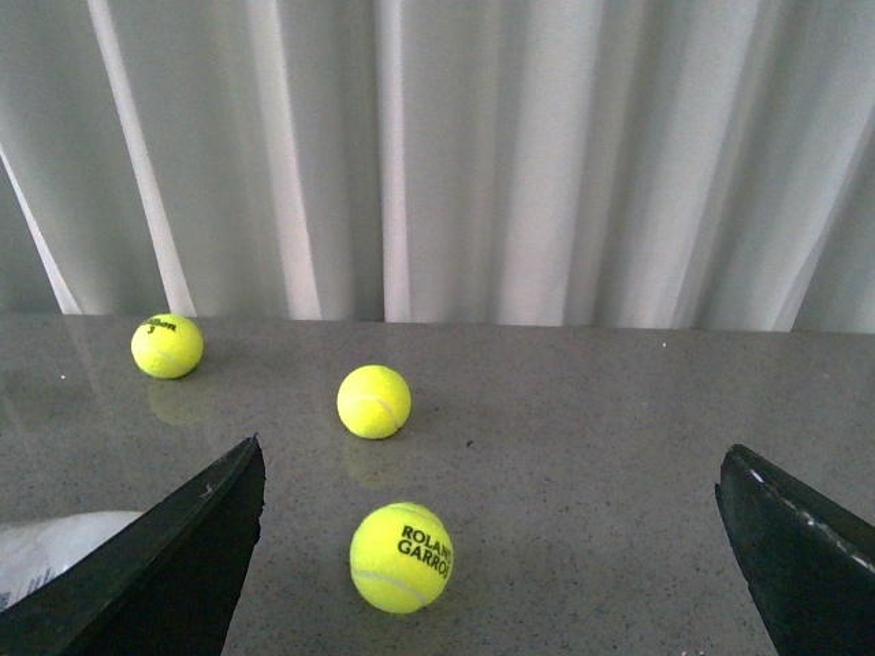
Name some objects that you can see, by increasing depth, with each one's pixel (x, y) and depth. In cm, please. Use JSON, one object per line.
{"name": "white plastic bag", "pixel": [33, 554], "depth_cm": 32.1}
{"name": "yellow tennis ball", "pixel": [402, 554], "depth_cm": 33.0}
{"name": "yellow tennis ball", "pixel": [373, 401], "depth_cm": 48.0}
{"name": "yellow tennis ball", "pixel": [166, 346], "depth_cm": 55.1}

